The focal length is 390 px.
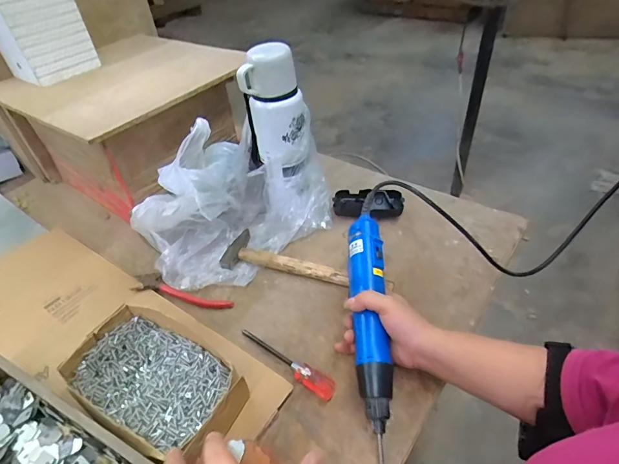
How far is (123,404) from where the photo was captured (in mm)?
398

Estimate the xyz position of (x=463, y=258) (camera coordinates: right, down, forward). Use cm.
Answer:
(21.7, 3.8, 54.5)

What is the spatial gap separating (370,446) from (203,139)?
43.7cm

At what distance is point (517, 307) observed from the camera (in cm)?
126.5

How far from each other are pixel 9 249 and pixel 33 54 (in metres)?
0.301

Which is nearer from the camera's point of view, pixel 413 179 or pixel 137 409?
pixel 137 409

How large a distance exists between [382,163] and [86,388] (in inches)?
67.56

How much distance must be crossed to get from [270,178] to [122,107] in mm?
225

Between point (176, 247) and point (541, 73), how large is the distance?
105.17 inches

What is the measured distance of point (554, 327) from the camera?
1221 millimetres

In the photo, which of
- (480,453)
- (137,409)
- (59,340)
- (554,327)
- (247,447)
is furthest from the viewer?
(554,327)

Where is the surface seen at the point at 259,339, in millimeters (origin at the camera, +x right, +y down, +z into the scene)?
(-61, 132, 474)

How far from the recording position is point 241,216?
0.620 metres

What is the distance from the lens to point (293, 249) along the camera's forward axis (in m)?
0.588

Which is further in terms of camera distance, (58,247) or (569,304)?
(569,304)

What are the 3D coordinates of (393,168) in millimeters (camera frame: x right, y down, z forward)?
(413, -309, 1901)

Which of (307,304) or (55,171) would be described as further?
(55,171)

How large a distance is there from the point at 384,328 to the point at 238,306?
20.3cm

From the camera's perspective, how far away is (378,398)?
0.386 meters

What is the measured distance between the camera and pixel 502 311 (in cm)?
125.7

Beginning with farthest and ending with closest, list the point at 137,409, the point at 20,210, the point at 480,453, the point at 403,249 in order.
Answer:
the point at 480,453 > the point at 20,210 > the point at 403,249 > the point at 137,409

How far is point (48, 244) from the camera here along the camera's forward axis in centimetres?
61.9

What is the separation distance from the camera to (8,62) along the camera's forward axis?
631 millimetres
